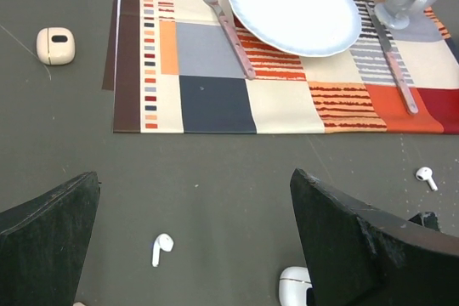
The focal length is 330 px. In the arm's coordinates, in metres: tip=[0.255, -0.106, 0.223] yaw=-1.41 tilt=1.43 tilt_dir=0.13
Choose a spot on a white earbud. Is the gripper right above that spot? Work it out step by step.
White earbud: pixel (163, 242)
Going straight down, the gripper lands at: (157, 265)
Gap right in the image ≈ 0.005 m
Gap up in the image ≈ 0.020 m
Image right, in the arm's axes = (cos(yaw), sin(yaw)) = (cos(-1.41), sin(-1.41)) = (0.160, -0.987)
Image up, in the arm's axes = (-sin(yaw), cos(yaw)) = (0.987, 0.160)
Move = gap right * image right + gap up * image up = 0.005 * (0.160, -0.987) + 0.020 * (0.987, 0.160) = (0.021, -0.002) m
New position = tip + move = (0.255, -0.106) + (0.021, -0.002) = (0.276, -0.108) m
Length of the move = sqrt(0.021^2 + (-0.002)^2) = 0.021 m
Lined up (within 0.02 m)? 0.021 >= 0.02, so no
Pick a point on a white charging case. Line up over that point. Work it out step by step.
White charging case: pixel (55, 46)
Going straight down, the gripper lands at: (157, 265)
Gap right in the image ≈ -0.141 m
Gap up in the image ≈ 0.245 m
Image right, in the arm's axes = (cos(yaw), sin(yaw)) = (cos(-1.41), sin(-1.41)) = (0.160, -0.987)
Image up, in the arm's axes = (-sin(yaw), cos(yaw)) = (0.987, 0.160)
Move = gap right * image right + gap up * image up = -0.141 * (0.160, -0.987) + 0.245 * (0.987, 0.160) = (0.219, 0.178) m
New position = tip + move = (0.255, -0.106) + (0.219, 0.178) = (0.474, 0.072) m
Length of the move = sqrt(0.219^2 + 0.178^2) = 0.282 m
Lined up before the move (within 0.02 m)? 0.282 >= 0.02, so no
